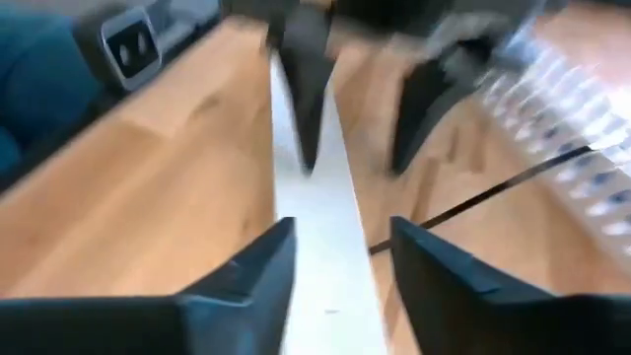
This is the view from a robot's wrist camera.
<question>Assuming the lens faces south, is the white strip seen at x=333, y=319 east or west of the thin black strip seen at x=566, y=157?</question>
<answer>East.</answer>
<question>Which side edge of the image is the thin black strip seen at x=566, y=157 close to, right or left?</question>
<answer>Right.</answer>
<question>Working up from the photo's lower edge, would the thin black strip seen at x=566, y=157 be met later than the white strip seen at x=333, y=319?</question>
<answer>Yes.</answer>
